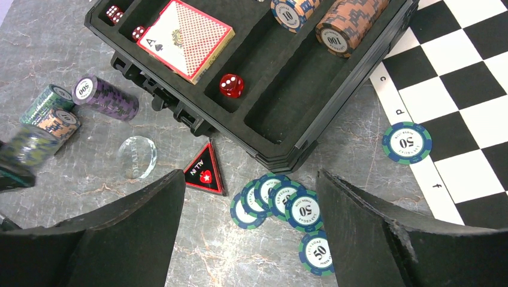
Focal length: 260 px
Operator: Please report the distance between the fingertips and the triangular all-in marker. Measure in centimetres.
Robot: 15.4
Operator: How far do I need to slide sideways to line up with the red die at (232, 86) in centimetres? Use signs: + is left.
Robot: 1.8
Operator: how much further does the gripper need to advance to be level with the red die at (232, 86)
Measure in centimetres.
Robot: 11.5
